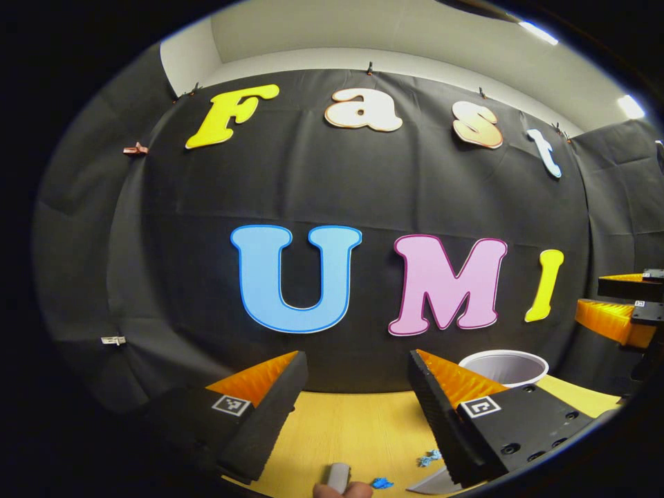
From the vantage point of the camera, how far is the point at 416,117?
496mm

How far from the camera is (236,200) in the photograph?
1.682 feet

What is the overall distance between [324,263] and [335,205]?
0.519ft

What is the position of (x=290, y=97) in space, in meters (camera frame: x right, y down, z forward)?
(-0.142, -0.514, 0.512)

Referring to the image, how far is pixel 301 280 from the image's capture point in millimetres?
519

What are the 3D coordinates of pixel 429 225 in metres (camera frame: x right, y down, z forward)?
(0.237, -0.066, 0.499)

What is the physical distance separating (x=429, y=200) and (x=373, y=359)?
501 millimetres

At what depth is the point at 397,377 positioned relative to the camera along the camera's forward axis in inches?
21.11

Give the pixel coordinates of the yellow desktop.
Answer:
(361, 429)

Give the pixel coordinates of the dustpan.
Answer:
[427, 485]

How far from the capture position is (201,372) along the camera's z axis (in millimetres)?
521

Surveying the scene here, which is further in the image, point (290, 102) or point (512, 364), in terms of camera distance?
point (290, 102)

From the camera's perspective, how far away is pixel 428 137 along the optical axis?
49.4 cm

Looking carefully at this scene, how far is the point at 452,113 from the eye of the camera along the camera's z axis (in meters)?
0.488

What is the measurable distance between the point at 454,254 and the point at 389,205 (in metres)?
0.219

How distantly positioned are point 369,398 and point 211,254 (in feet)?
2.399

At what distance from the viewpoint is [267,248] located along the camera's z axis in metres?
0.512
